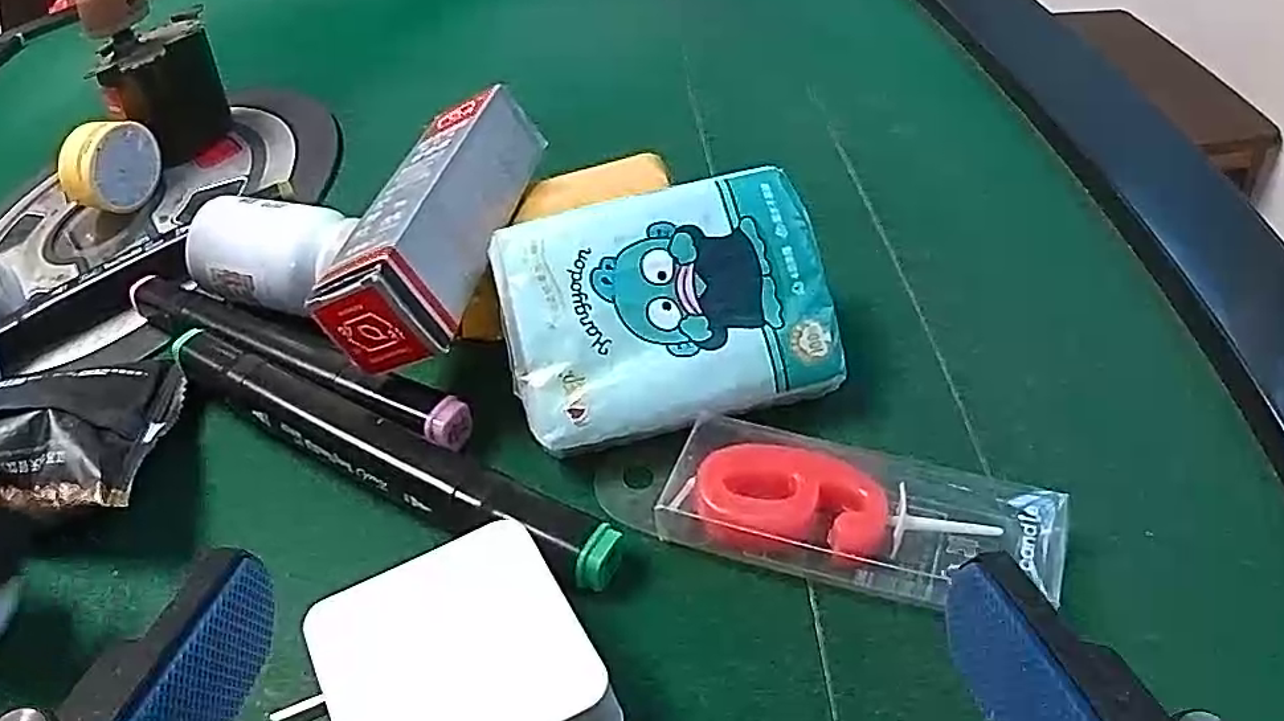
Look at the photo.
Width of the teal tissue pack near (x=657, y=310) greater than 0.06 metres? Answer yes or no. yes
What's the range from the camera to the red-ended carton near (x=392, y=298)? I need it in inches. Roughly 7.2 inches from the viewpoint.
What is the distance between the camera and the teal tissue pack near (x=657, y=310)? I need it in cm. 19.0 centimetres from the camera.
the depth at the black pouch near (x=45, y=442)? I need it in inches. 7.2 inches, roughly.
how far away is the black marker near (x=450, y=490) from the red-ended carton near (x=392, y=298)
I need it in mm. I'd say 46 millimetres.
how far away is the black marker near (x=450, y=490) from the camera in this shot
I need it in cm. Roughly 17.6 centimetres.
